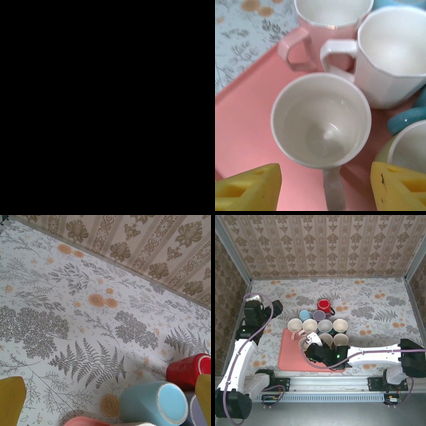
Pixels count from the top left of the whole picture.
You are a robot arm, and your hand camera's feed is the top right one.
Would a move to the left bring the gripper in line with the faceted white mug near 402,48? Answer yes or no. No
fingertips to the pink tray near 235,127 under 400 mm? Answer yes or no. Yes
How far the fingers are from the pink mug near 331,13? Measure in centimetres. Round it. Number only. 19
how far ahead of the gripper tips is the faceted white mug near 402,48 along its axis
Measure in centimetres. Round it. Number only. 13
